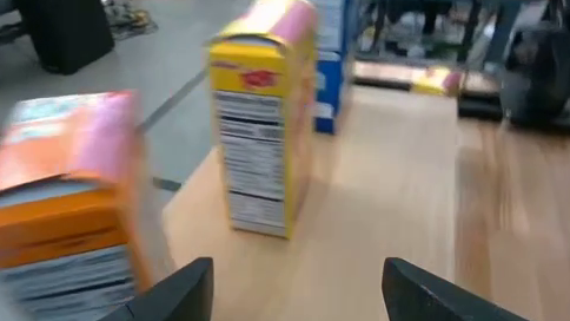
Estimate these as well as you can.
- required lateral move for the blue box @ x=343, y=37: Right.
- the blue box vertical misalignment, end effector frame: 7.9 cm up.
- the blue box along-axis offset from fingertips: 21.2 cm.
